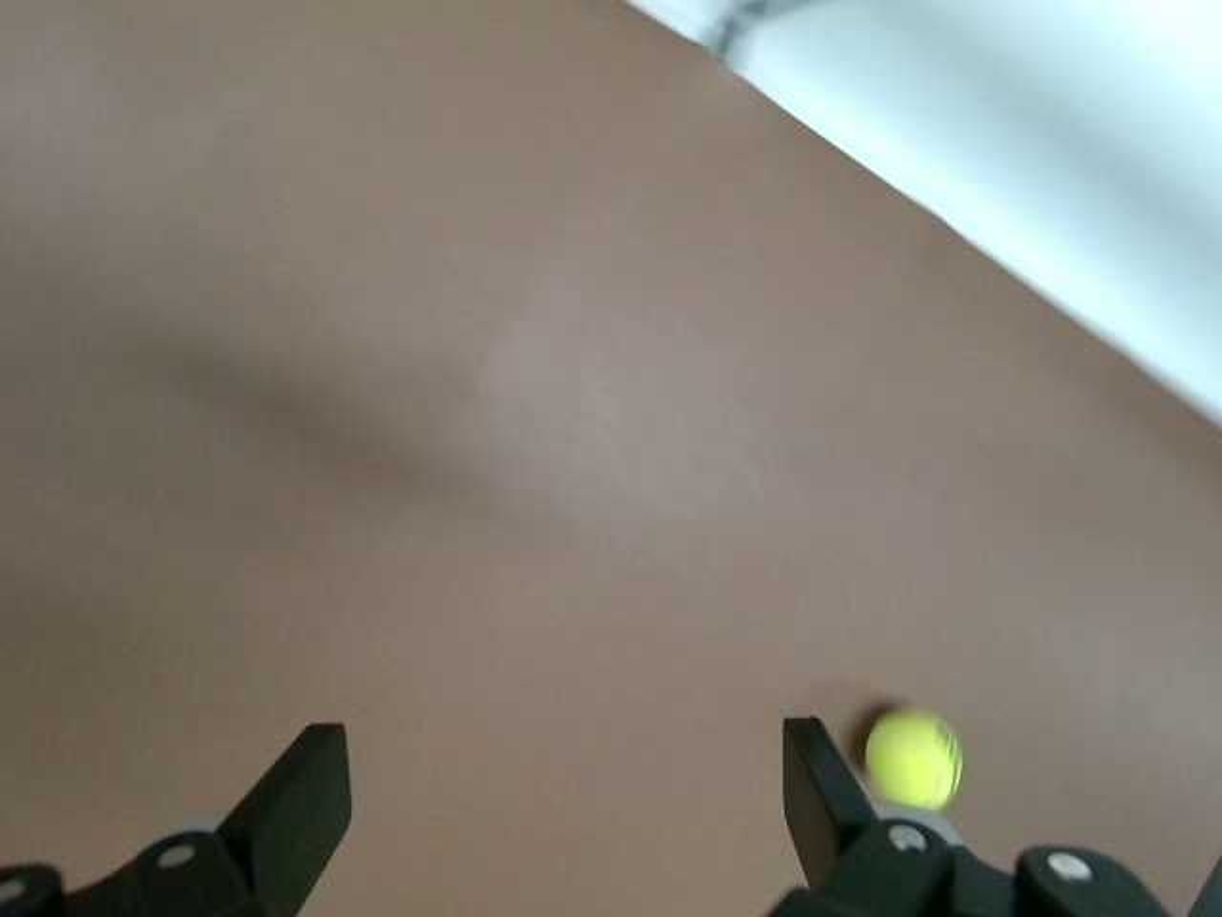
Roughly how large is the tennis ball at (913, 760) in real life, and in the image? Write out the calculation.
Actual size ≈ 6.8 cm
Edges: (902, 803), (926, 710)
Size in pixels = √((926 − 902)² + (803 − 710)²) = 96 px
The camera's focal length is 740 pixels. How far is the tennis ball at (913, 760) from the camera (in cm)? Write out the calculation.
Distance = focal length × actual size / size in pixels = 740 × 6.8 / 96 = 52.4 cm
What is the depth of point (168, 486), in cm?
46.6
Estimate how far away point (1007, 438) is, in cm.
56.4
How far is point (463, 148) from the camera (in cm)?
47.3
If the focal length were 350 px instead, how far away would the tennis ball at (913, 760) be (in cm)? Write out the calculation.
Distance = focal length × actual size / size in pixels = 350 × 6.8 / 96 = 24.8 cm
